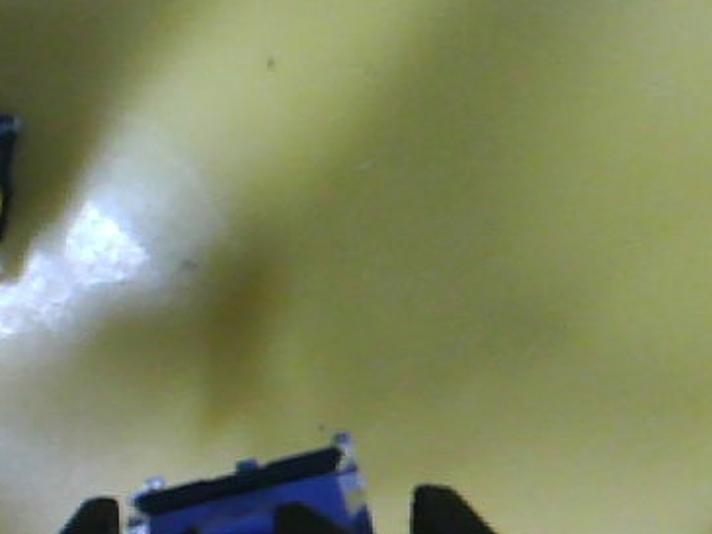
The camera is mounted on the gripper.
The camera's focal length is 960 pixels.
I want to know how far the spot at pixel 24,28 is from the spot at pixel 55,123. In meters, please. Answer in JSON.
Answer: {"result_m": 0.015}
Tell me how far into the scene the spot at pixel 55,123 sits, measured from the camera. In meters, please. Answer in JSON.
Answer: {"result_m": 0.150}
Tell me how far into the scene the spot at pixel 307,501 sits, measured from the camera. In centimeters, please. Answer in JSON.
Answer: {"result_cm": 11.1}
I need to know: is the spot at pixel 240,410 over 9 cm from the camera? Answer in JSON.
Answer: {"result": true}
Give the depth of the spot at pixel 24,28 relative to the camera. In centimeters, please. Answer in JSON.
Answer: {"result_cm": 14.7}
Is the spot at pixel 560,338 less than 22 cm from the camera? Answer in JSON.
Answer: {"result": true}
